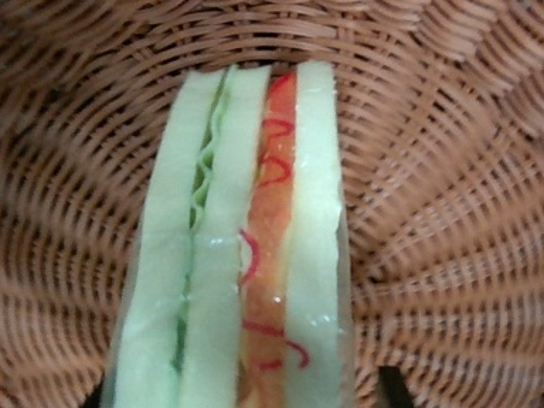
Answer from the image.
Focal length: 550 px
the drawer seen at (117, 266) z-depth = No drawer in view
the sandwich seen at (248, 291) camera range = 4.8 in
